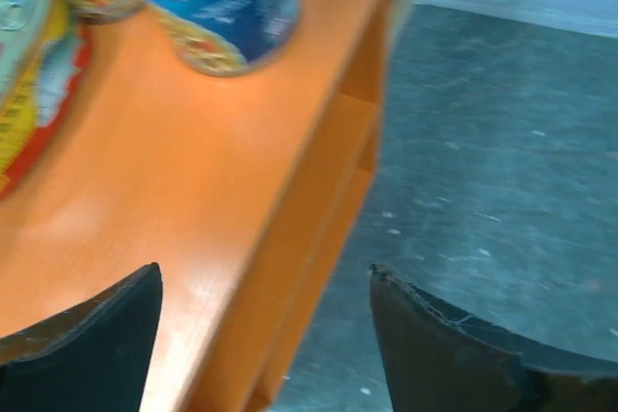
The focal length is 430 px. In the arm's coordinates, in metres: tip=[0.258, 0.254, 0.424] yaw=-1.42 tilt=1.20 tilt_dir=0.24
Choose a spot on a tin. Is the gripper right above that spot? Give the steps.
Tin: at (227, 17)
Where the gripper would land: (339, 340)
Error right in the image ≈ -0.023 m
Error up in the image ≈ 0.134 m
Image right, in the arm's axes = (cos(yaw), sin(yaw)) = (cos(-1.42), sin(-1.42)) = (0.150, -0.989)
Image up, in the arm's axes = (-sin(yaw), cos(yaw)) = (0.989, 0.150)
Move = error right × image right + error up × image up = -0.023 × (0.150, -0.989) + 0.134 × (0.989, 0.150) = (0.129, 0.043) m
Target = tip + move = (0.258, 0.254) + (0.129, 0.043) = (0.387, 0.297) m
Length of the move = √(0.129² + 0.043²) = 0.136 m
Lined up (within 0.02 m)? 0.136 ≥ 0.02, so no
